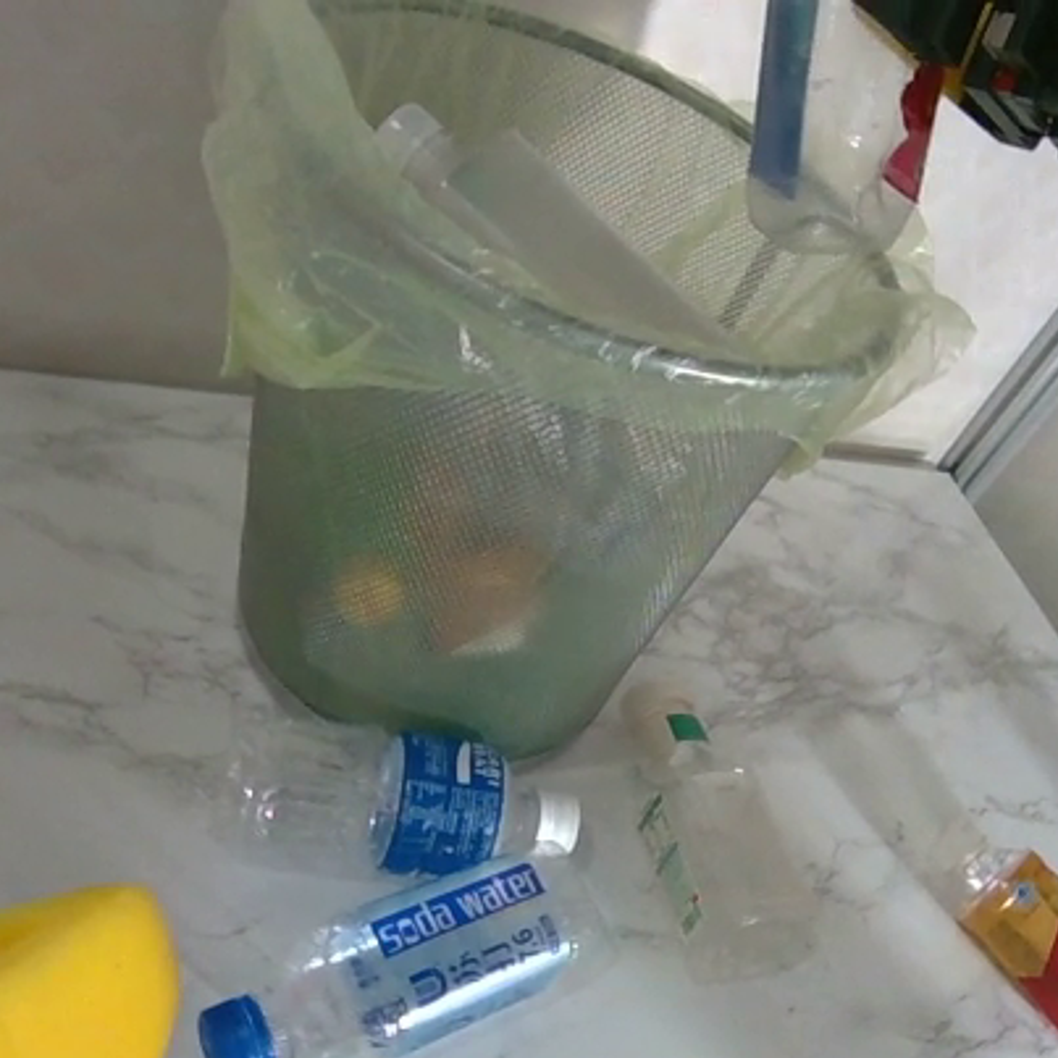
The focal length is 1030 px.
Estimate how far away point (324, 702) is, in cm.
49.1
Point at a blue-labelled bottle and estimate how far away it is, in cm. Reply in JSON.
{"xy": [395, 799], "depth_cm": 44.5}
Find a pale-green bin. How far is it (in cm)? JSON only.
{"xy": [497, 513], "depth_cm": 39.0}
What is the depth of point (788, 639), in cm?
70.7
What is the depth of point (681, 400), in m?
0.340
